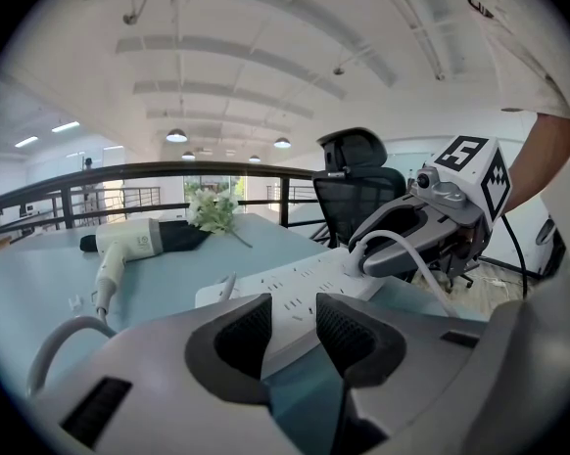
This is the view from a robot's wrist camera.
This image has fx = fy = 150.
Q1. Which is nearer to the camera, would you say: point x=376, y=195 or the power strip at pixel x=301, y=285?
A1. The power strip at pixel x=301, y=285.

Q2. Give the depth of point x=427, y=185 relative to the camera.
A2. 12.1 centimetres.

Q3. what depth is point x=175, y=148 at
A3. 494.0 centimetres.

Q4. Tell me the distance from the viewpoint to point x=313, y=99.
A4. 358.8 centimetres.

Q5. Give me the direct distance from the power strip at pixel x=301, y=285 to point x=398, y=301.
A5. 12.6 centimetres.

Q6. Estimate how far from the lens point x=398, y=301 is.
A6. 14.2 centimetres.

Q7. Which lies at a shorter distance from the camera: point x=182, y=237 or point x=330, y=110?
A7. Point x=182, y=237.

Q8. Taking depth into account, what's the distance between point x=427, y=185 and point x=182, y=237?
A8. 44.0 centimetres.

